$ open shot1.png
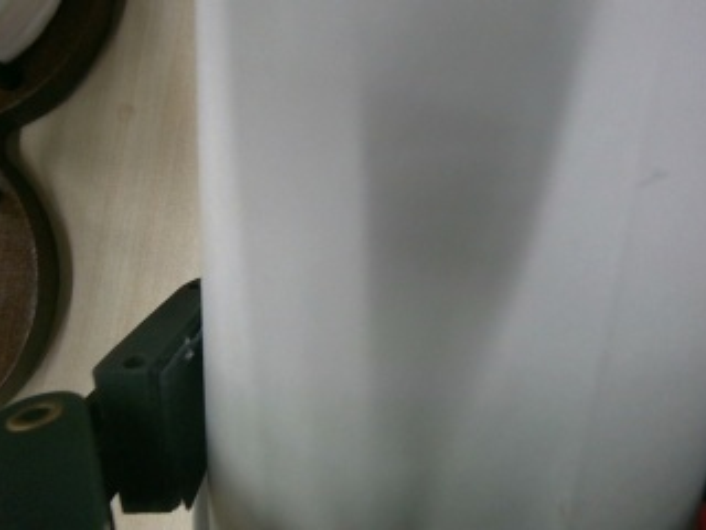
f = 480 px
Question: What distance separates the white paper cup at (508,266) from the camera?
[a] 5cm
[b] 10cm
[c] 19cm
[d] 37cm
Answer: a

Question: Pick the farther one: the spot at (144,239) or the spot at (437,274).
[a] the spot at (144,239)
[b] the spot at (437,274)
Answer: a

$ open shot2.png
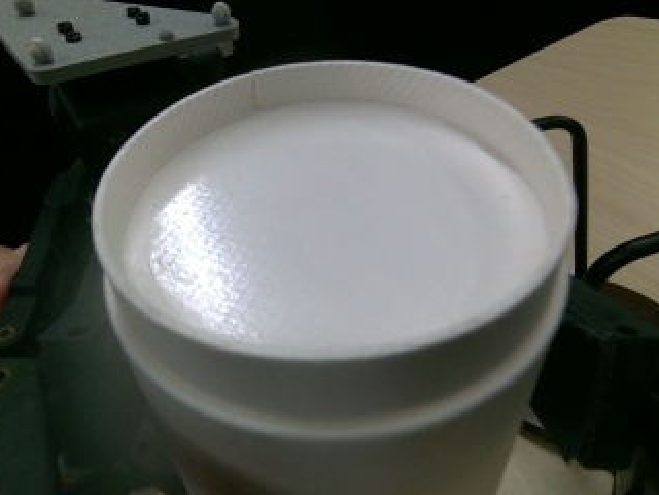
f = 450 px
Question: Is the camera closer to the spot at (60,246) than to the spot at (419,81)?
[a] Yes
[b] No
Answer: b

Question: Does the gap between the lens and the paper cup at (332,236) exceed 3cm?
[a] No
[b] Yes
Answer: b

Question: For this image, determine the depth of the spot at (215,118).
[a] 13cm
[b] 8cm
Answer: b

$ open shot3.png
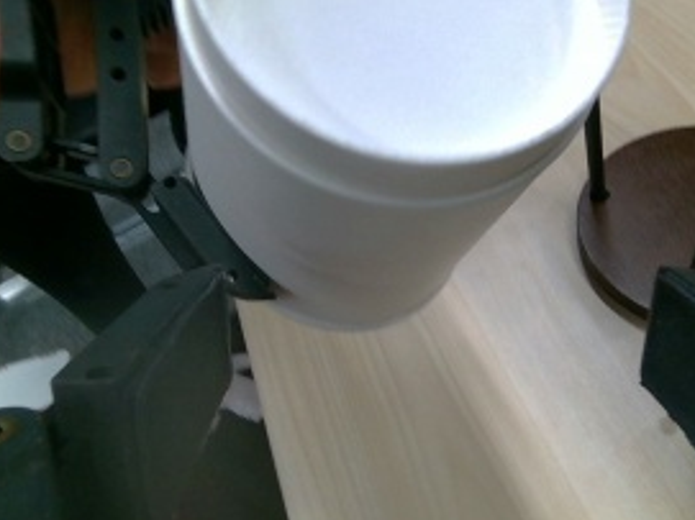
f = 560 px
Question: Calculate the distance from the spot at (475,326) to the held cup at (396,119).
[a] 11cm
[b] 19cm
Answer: b

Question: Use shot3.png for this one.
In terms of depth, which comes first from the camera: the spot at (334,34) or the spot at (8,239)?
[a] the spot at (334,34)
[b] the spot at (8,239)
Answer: a

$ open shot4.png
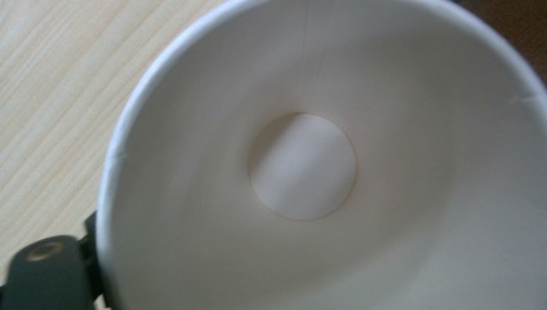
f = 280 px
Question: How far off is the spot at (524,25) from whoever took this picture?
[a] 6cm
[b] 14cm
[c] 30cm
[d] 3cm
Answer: b

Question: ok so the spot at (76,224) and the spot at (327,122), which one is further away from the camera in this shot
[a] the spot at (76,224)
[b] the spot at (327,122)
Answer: a

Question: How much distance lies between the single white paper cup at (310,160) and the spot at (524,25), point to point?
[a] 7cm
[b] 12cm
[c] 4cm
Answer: b

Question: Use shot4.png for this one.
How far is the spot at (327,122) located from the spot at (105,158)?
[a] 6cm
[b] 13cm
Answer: b

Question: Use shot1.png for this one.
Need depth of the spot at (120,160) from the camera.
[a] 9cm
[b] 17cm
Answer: b

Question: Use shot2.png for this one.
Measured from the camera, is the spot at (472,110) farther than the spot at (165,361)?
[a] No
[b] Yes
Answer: b

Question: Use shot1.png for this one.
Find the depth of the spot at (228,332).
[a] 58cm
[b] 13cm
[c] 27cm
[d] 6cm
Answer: d

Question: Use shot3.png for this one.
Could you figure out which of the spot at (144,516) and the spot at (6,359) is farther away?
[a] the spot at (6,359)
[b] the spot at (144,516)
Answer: a

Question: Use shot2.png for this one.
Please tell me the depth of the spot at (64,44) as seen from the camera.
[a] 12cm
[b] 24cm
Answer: a

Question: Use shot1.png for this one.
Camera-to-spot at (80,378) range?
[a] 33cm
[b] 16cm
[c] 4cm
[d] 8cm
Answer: b

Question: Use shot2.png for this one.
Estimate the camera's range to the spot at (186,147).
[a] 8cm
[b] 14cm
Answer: a

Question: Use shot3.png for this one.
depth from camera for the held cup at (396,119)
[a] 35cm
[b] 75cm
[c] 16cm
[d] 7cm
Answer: d

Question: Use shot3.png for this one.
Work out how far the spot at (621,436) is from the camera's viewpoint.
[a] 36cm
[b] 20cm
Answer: b

